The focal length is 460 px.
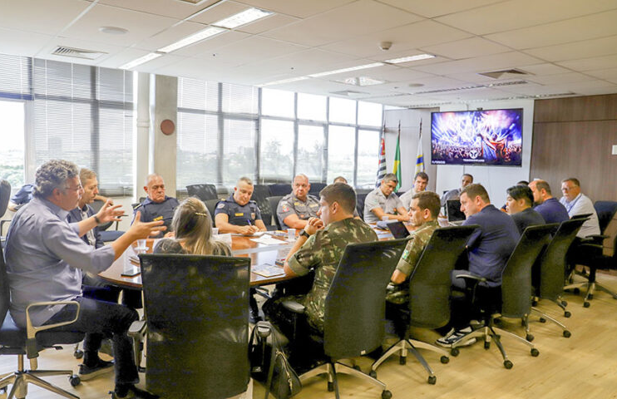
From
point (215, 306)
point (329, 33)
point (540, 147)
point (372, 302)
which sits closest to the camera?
point (215, 306)

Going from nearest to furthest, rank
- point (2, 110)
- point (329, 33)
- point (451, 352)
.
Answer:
point (451, 352) < point (329, 33) < point (2, 110)

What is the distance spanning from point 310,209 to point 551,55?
317 cm

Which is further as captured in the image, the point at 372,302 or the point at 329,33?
the point at 329,33

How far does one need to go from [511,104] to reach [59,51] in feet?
25.1

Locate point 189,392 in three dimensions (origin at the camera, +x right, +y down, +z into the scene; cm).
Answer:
(-55, 90, 213)

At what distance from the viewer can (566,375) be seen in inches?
138

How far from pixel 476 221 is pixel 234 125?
19.5 feet

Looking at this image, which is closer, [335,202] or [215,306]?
[215,306]

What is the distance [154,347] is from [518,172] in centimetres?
825

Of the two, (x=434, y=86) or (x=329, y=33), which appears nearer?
(x=329, y=33)

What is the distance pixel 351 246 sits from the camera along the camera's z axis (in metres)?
2.49

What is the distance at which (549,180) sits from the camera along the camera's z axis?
836 centimetres

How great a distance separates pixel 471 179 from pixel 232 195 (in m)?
4.74

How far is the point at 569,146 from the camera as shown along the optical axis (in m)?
8.07

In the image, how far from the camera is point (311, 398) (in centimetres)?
301

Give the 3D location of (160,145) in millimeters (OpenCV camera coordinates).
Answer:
(-2497, -908, 7732)

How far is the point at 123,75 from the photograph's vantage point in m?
7.43

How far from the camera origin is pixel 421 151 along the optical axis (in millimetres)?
10132

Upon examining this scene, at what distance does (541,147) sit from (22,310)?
8.48m

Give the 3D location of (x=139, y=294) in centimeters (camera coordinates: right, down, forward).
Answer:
(-132, 74, 357)

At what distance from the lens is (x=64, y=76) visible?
6.88 metres

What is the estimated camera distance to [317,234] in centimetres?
285
